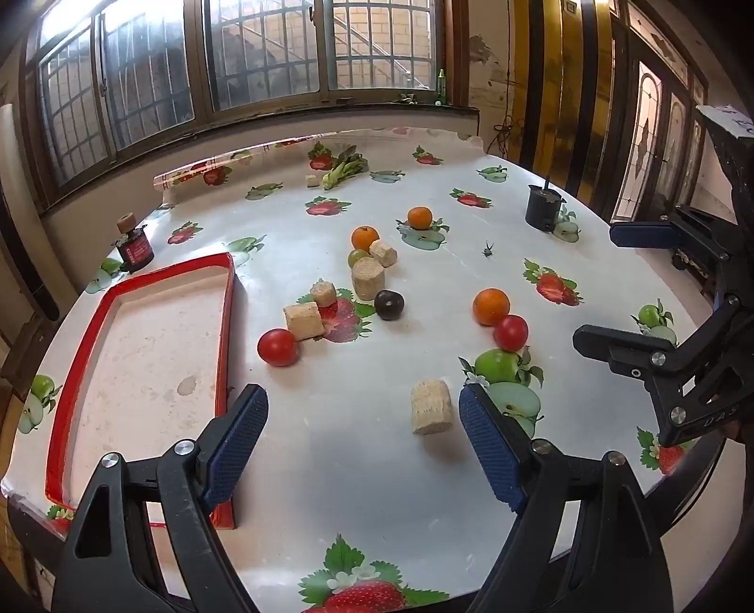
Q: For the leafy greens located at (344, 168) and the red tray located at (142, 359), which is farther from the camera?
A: leafy greens
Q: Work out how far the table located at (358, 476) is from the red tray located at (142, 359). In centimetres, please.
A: 25
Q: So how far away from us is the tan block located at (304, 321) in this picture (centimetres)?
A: 25
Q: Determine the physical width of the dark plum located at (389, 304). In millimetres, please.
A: 29
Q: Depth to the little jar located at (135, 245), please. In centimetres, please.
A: 36
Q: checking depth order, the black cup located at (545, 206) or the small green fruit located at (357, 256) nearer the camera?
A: small green fruit
